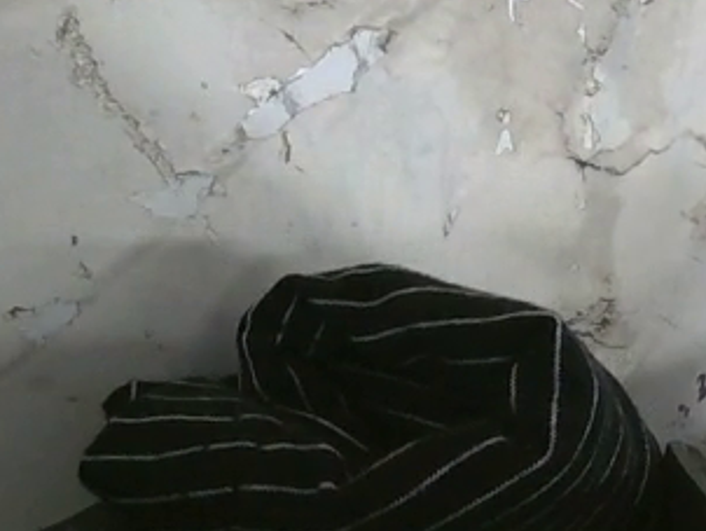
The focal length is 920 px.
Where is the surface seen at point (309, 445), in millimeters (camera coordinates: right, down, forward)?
(-5, 23, 117)

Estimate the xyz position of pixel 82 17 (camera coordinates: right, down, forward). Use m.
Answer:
(-0.033, -0.031, 0.124)

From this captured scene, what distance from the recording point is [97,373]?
13.9 cm

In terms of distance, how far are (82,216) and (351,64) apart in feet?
0.15

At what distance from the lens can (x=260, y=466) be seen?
115mm

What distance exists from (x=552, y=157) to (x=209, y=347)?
0.255 feet

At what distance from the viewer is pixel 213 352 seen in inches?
5.89

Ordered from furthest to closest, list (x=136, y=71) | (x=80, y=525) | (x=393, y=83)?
(x=393, y=83) > (x=136, y=71) > (x=80, y=525)

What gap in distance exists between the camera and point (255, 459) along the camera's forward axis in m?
0.12

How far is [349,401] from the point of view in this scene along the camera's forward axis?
0.13 meters

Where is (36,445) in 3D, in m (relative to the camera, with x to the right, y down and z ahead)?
(-0.045, 0.026, 0.137)

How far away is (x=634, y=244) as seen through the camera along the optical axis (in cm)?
20.4

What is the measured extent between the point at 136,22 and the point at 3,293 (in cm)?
4.0

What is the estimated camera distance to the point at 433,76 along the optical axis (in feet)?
0.52

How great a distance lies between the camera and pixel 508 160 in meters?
0.17

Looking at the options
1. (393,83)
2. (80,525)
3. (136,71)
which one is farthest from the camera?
(393,83)

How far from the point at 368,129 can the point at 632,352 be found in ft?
0.33

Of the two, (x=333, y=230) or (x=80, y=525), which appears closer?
(x=80, y=525)

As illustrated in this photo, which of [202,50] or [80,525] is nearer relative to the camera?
[80,525]

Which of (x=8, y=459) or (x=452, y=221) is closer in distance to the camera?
(x=8, y=459)

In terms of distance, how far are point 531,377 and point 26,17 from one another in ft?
0.25

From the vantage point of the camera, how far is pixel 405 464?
0.11 meters
